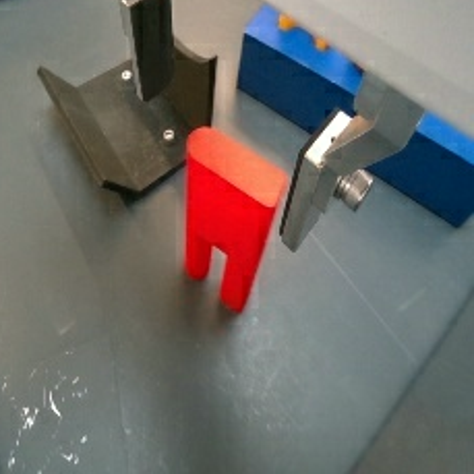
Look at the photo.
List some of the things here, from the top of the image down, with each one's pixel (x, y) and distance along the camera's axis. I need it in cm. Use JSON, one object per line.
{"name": "yellow peg", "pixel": [286, 21], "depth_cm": 30.4}
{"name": "yellow peg", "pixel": [321, 44], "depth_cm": 29.6}
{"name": "blue block", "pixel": [284, 71], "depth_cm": 30.0}
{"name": "black metal bracket", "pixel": [129, 143], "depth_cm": 29.1}
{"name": "red plastic block", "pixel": [232, 193], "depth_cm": 16.2}

